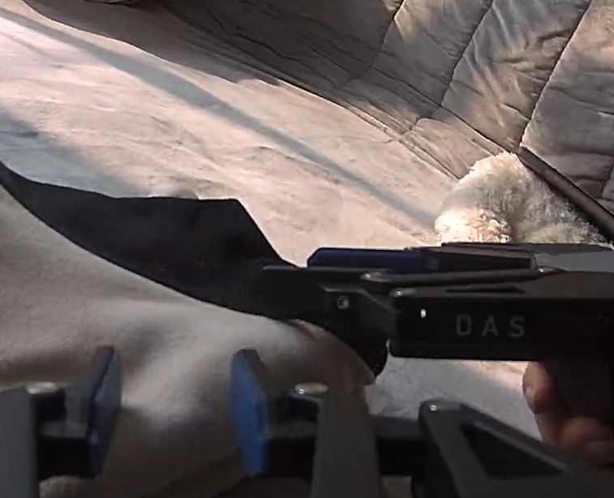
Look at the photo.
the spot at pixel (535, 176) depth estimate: 25.3 inches
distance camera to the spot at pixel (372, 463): 3.2 inches
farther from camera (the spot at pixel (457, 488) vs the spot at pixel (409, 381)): the spot at pixel (409, 381)
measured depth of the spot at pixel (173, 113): 23.3 inches
